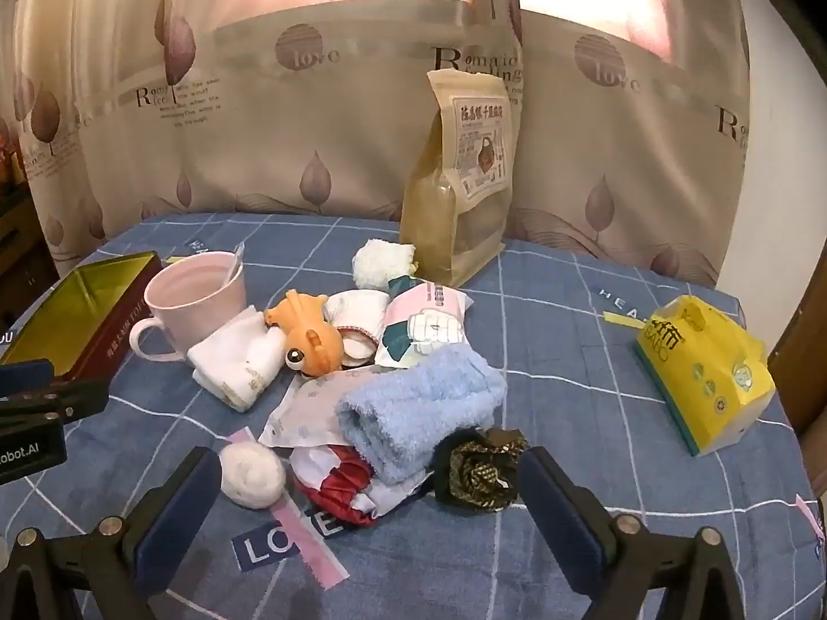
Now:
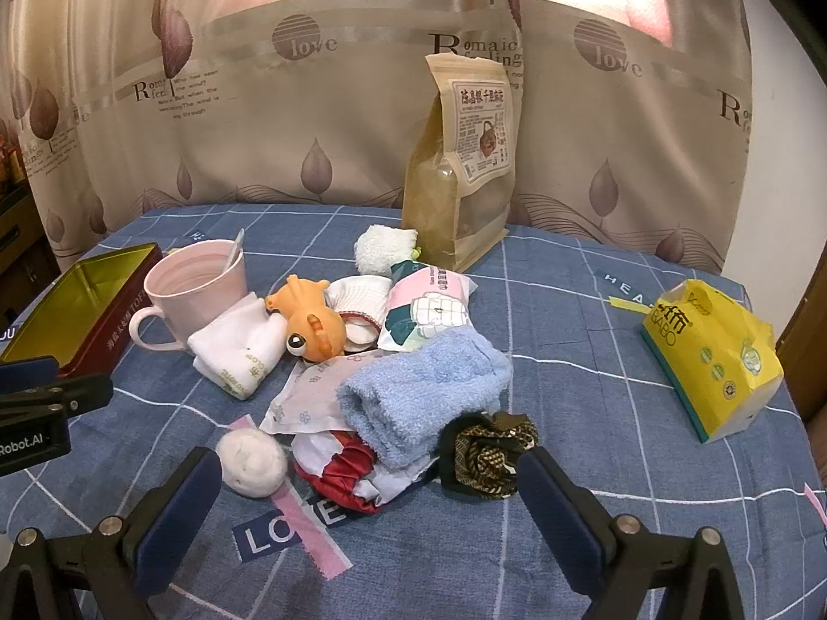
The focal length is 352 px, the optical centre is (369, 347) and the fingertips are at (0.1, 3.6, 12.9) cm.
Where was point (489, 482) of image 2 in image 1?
[483, 496]
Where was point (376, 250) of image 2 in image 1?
[374, 265]
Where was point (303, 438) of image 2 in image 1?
[302, 452]
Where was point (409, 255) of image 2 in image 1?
[407, 270]
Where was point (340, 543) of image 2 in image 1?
[337, 554]
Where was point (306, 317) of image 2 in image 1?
[305, 332]
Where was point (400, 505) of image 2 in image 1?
[396, 518]
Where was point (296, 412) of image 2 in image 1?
[295, 426]
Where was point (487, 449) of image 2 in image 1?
[481, 464]
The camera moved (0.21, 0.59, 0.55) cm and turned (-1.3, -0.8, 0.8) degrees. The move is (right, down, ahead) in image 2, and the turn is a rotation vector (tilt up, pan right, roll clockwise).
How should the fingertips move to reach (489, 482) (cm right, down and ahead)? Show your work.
Match in image 1: (483, 496)
Lens distortion: too large to triangulate
Depth ≈ 19.3 cm
Right of the camera ≈ 7.3 cm
Down from the camera ≈ 8.1 cm
From the fingertips = (right, down, depth) - fingertips = (7.3, 8.1, 19.3) - (0.1, 3.6, 12.9) = (7.2, 4.5, 6.4) cm
Between the fingers? no
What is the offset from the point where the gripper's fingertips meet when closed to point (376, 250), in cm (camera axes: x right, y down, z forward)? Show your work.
Match in image 1: (374, 265)
Lens distortion: small
With the camera's turn undone = (374, 265) rotated by (1.3, 0.8, -0.8) degrees = (378, 256)
Disparity in y = 256 - 250 = 6 px, too small to triangulate
Depth ≈ 35.1 cm
Right of the camera ≈ 0.7 cm
Down from the camera ≈ -10.0 cm
From the fingertips = (right, down, depth) - fingertips = (0.7, -10.0, 35.1) - (0.1, 3.6, 12.9) = (0.6, -13.6, 22.2) cm
Between the fingers? no
